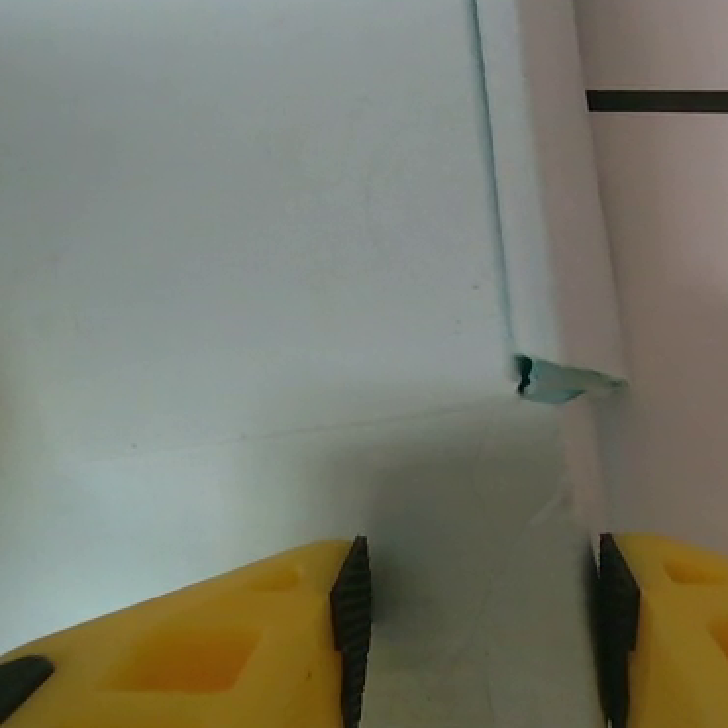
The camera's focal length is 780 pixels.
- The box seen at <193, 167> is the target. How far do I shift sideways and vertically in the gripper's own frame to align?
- 4.4 cm to the left and 3.7 cm up
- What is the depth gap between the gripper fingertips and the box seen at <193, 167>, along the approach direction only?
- 4.6 cm
